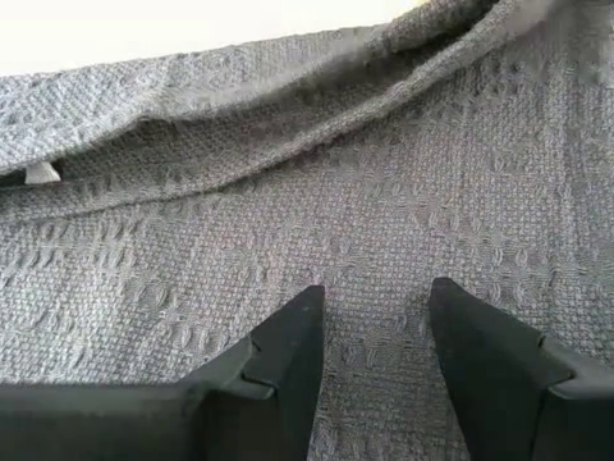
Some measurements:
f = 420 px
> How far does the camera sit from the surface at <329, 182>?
It's roughly 130 mm from the lens.
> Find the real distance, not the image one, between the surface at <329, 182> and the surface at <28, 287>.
The distance is about 102 mm.
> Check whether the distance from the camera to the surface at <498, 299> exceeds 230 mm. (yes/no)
No
